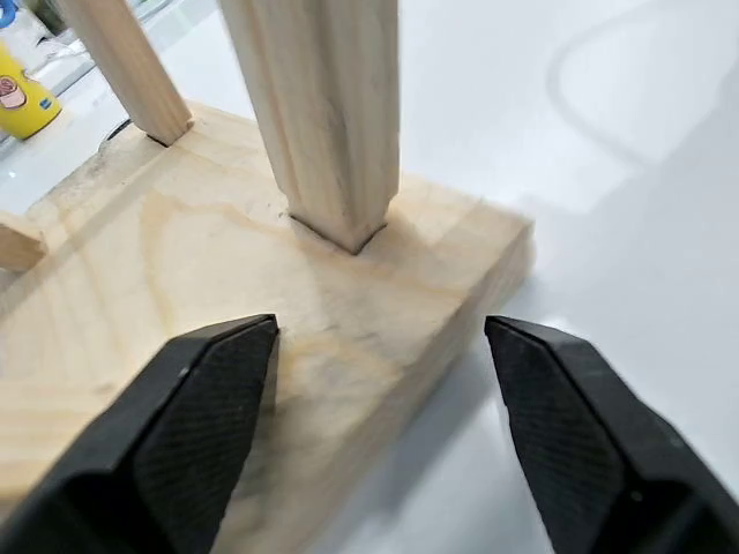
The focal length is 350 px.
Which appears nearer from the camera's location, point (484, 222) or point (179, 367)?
point (179, 367)

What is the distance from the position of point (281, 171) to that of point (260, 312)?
4.5 cm

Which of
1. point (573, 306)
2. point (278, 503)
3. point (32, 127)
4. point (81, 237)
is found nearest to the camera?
point (278, 503)

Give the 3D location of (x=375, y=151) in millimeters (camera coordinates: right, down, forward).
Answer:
(0, -41, 94)

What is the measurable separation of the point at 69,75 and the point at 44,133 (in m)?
0.148

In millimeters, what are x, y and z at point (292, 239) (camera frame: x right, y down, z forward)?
(-29, -21, 120)

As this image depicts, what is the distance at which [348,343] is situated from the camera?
93mm

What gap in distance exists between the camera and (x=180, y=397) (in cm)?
5.8

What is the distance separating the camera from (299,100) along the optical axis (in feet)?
0.266

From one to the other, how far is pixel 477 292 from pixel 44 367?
144mm

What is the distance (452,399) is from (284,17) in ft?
0.338

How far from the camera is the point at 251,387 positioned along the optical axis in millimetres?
84

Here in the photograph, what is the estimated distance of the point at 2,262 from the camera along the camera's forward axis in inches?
6.01

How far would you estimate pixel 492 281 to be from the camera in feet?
0.325

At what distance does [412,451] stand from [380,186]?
0.079 metres

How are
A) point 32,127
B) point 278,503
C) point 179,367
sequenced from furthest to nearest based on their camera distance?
point 32,127, point 278,503, point 179,367

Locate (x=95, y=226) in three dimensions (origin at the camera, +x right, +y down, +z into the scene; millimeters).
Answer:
(-126, -34, 156)

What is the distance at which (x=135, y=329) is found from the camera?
0.115 meters

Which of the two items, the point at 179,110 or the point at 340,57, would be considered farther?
the point at 179,110

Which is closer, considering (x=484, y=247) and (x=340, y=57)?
(x=340, y=57)

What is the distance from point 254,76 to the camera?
0.275 feet

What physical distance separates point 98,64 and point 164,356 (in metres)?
0.193

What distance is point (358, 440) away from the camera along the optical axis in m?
0.084
